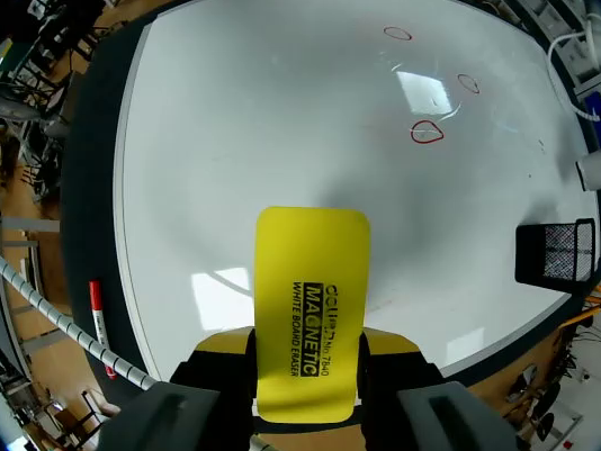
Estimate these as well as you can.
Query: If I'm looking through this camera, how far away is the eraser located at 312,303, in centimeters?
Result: 8.9
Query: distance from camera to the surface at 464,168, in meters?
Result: 0.204
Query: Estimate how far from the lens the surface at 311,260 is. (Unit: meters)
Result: 0.091
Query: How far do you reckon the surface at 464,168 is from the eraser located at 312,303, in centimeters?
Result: 22.5
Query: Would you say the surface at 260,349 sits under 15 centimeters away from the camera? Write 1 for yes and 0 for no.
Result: 1
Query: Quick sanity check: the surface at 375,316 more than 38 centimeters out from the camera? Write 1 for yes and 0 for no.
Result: 0
